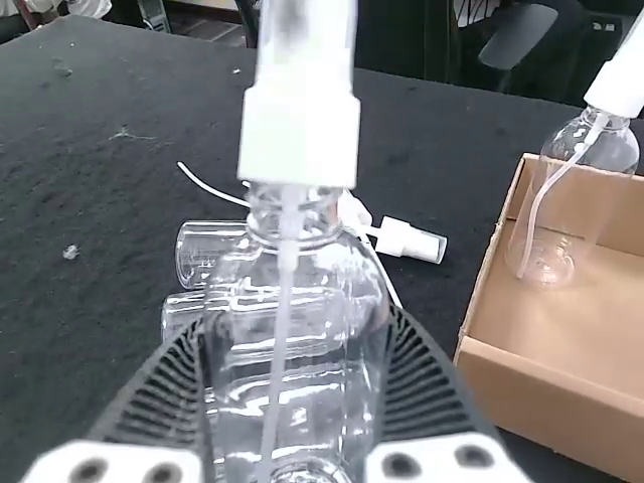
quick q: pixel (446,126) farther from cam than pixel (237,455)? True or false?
True
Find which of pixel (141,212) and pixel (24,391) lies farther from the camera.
Pixel (141,212)
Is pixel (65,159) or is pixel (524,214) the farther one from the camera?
Pixel (65,159)
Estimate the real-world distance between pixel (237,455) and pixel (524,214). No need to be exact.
About 240 millimeters
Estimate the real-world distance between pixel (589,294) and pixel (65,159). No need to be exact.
About 447 millimeters
